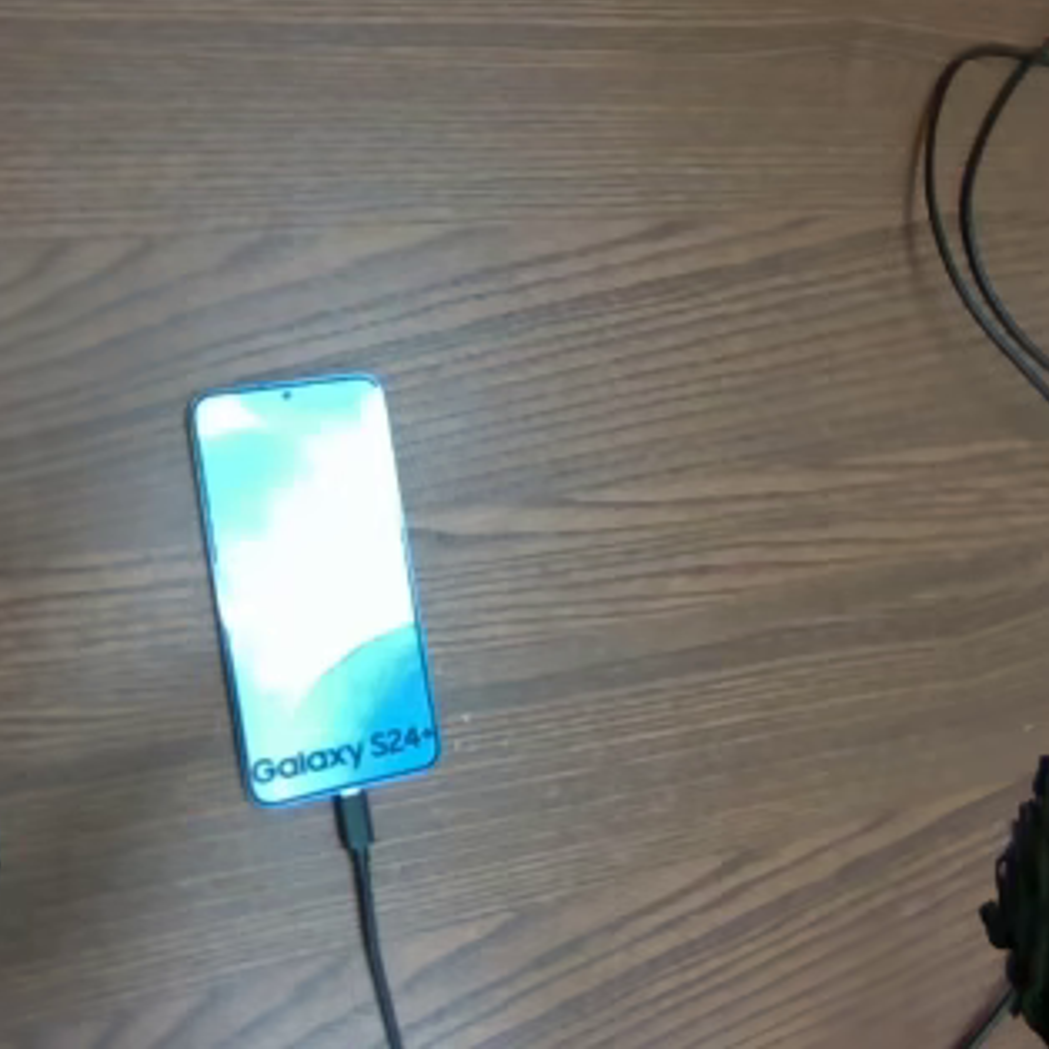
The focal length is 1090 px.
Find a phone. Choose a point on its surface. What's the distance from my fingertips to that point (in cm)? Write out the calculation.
Where the fingertips would meet: at (499, 833), depth: about 9.5 cm
Phone: at (295, 459), depth: about 42.3 cm
Ahead = object depth - fingertip depth = 42.3 - 9.5 = 32.8 cm
Right of the fingertips: about -8.3 cm
Down from the fingertips: about -3.0 cm
Straight-line distance = sqrt(ahead^2 + right^2 + down^2) = sqrt(32.8^2 + (-8.3)^2 + (-3.0)^2) = 34.0 cm
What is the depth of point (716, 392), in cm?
49.8
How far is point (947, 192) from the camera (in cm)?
55.9
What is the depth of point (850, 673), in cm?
50.2
